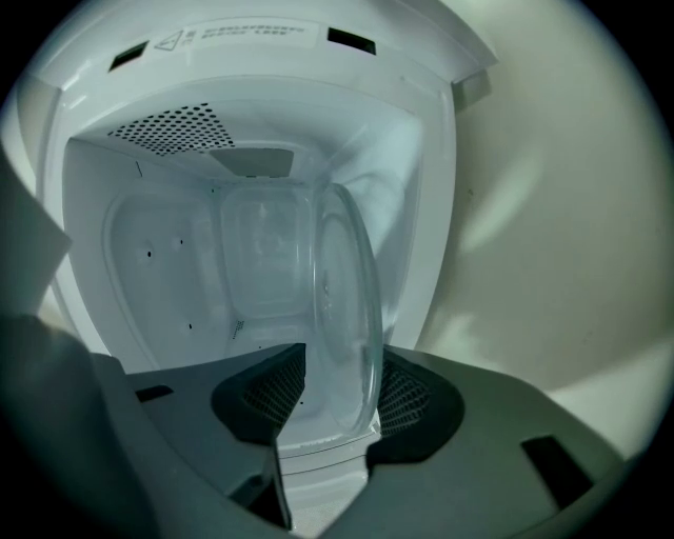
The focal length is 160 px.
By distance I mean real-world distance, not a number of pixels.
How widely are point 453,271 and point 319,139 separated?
0.129 metres

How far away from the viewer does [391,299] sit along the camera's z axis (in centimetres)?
10.0

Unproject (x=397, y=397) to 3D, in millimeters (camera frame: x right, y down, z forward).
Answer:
(29, 63, 62)

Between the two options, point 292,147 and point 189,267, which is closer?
point 292,147

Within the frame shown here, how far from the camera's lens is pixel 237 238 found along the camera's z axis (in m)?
0.269

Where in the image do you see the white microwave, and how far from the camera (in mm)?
(264,136), 83 mm

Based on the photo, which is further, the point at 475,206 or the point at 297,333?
the point at 297,333

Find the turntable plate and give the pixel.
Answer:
[343, 306]

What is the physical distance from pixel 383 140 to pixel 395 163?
16 millimetres

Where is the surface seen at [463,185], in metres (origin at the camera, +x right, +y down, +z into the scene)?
(0.082, -0.054, 0.080)

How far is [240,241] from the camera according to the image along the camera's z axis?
273 millimetres

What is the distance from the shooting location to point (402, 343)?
0.103m

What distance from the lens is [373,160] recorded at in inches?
3.73

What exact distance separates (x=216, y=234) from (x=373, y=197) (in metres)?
0.280

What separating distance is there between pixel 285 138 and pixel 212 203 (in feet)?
0.725

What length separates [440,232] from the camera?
0.080m

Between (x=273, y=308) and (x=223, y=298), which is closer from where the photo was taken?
(x=223, y=298)

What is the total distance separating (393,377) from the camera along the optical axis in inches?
2.66

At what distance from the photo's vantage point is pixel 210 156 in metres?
0.098
